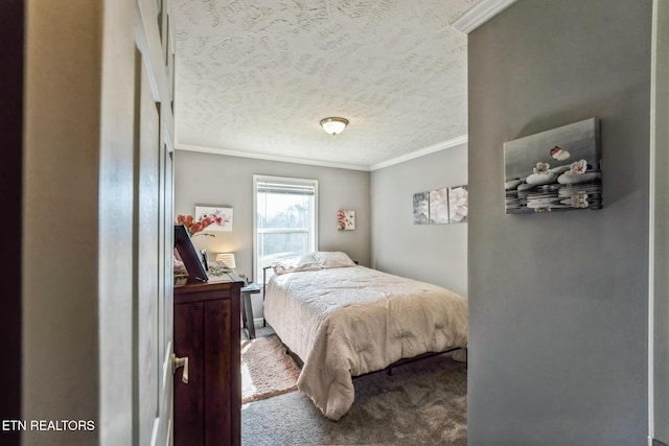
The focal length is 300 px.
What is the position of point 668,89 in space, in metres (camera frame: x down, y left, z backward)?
(-0.29, -0.73, -0.66)

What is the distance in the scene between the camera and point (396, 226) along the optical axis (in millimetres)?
4559

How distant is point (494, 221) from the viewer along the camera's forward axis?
4.48 ft

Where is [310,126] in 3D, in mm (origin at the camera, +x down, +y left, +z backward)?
(-994, 243, -3105)

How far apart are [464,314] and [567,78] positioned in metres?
2.13

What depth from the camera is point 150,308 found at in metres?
0.53

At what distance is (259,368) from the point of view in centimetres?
287

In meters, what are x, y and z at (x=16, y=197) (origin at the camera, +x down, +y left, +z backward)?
(-0.02, 0.23, -0.22)

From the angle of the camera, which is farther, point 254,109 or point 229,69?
point 254,109

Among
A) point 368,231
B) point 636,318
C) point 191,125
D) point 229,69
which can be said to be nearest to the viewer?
point 636,318

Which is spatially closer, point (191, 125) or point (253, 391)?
point (253, 391)

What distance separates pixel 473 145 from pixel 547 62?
1.38 ft

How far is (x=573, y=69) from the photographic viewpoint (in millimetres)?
1078

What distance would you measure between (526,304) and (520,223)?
336 mm

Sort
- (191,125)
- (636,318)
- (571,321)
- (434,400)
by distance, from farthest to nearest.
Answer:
(191,125), (434,400), (571,321), (636,318)

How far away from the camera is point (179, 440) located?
3.96 ft

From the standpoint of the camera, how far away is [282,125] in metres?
3.07

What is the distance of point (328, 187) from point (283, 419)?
3334 mm

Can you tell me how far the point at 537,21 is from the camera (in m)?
1.20

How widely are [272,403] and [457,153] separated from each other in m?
3.20

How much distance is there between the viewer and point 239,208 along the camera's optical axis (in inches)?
162

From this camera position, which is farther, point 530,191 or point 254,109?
point 254,109

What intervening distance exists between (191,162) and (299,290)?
88.5 inches
